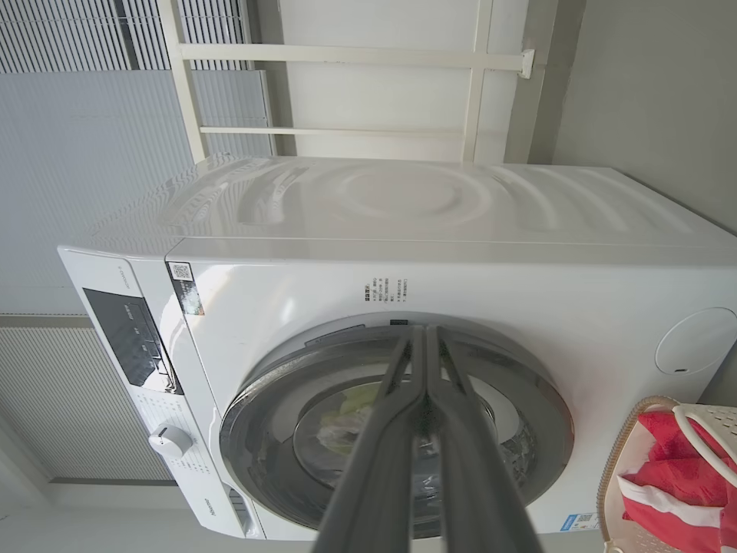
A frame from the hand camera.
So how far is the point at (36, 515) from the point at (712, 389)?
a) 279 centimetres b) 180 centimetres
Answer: a) 279 centimetres
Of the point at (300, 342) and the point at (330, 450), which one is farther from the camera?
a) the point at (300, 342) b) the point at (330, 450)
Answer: b) the point at (330, 450)
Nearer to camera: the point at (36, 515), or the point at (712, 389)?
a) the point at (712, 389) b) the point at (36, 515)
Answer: a) the point at (712, 389)
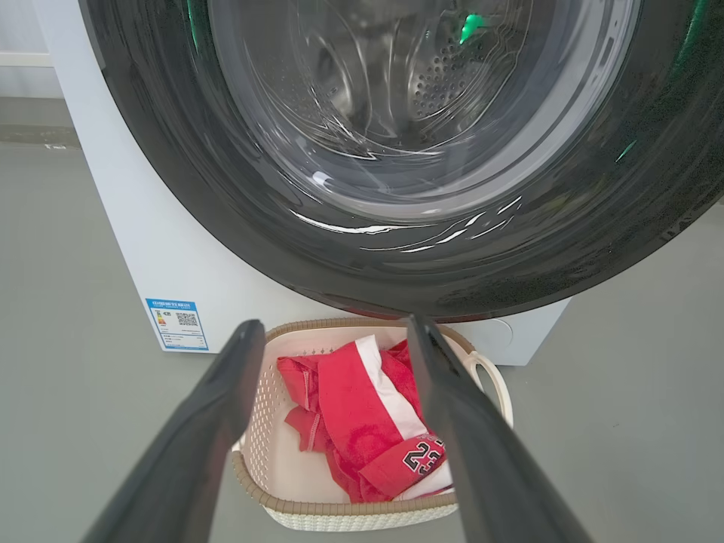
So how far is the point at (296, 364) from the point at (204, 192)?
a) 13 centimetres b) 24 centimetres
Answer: b) 24 centimetres
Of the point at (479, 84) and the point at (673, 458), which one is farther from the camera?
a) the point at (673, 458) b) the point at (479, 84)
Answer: a) the point at (673, 458)
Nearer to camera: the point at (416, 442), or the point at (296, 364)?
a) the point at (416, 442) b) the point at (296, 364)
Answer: a) the point at (416, 442)
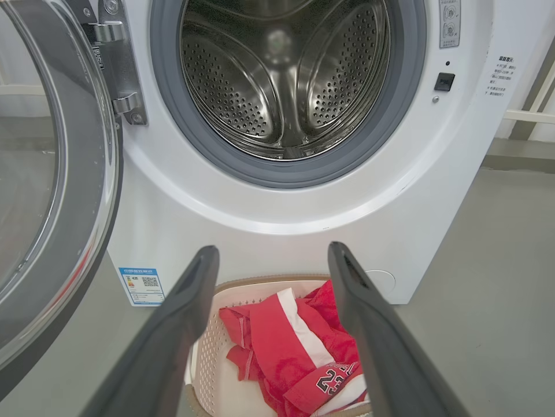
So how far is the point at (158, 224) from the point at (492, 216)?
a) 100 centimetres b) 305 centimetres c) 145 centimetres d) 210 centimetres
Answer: a) 100 centimetres
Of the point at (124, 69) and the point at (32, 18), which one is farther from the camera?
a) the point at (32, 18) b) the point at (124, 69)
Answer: b) the point at (124, 69)
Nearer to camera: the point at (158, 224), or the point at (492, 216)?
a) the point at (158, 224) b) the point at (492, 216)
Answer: a) the point at (158, 224)
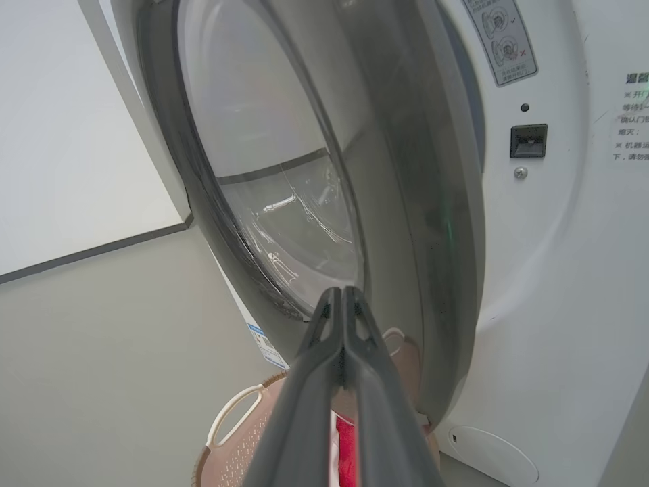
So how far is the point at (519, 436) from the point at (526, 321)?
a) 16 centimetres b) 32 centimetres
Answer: a) 16 centimetres
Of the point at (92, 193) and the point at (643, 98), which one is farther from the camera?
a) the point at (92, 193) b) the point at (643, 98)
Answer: a) the point at (92, 193)
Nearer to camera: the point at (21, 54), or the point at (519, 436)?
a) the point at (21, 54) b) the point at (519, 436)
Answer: b) the point at (519, 436)
